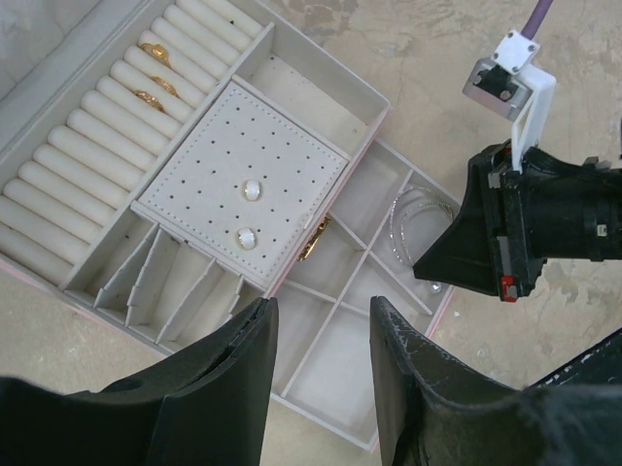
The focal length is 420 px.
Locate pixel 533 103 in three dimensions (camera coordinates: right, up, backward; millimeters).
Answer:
(132, 77, -237)

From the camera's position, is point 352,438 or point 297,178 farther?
point 352,438

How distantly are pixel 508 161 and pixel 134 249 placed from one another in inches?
9.59

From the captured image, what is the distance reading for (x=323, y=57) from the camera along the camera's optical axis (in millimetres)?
296

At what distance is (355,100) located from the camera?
0.32 metres

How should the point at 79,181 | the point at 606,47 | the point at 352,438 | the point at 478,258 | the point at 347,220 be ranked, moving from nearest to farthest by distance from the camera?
the point at 79,181
the point at 478,258
the point at 352,438
the point at 347,220
the point at 606,47

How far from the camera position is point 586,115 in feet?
1.46

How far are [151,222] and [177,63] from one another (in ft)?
0.36

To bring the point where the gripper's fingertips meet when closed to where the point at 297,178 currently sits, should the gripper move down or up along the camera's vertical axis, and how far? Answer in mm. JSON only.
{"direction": "up", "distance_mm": 63}

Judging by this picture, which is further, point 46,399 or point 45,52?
point 45,52

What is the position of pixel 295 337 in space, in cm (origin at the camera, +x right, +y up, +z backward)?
(-1.2, -8.4, -33.8)

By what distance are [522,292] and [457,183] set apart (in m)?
0.16

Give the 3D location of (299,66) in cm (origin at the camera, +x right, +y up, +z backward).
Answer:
(-0.8, 12.7, -32.2)

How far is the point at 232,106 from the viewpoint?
0.928 feet

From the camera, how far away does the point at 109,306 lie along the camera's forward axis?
0.25 metres

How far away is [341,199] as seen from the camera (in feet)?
1.18

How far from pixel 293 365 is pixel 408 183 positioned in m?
0.19

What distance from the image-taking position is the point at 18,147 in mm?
247

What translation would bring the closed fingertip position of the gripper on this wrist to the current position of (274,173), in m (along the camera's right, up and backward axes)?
(-0.028, 0.066, -0.134)

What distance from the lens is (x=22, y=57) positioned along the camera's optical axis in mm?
240

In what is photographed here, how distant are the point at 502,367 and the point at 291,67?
330 mm

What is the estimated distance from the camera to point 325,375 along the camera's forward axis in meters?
0.34

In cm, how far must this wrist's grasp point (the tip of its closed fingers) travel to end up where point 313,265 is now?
20.1

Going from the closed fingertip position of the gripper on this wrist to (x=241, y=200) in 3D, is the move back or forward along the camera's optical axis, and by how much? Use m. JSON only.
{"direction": "forward", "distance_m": 0.128}

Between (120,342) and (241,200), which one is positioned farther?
(120,342)

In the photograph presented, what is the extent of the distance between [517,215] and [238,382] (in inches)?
8.49

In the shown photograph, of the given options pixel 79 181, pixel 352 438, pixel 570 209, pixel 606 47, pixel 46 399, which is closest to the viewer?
pixel 46 399
